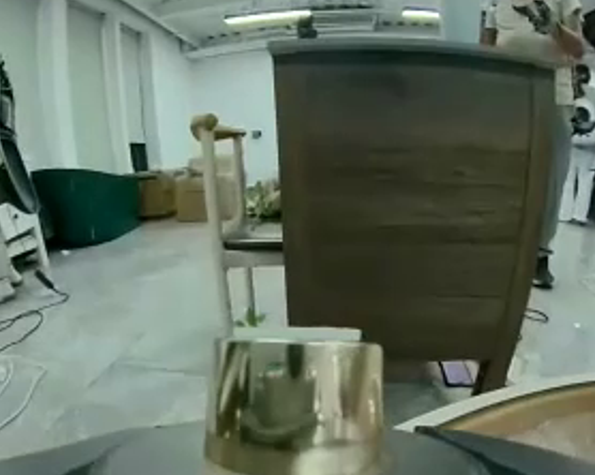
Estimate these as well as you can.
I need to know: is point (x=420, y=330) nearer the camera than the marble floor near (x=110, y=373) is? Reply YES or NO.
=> YES.
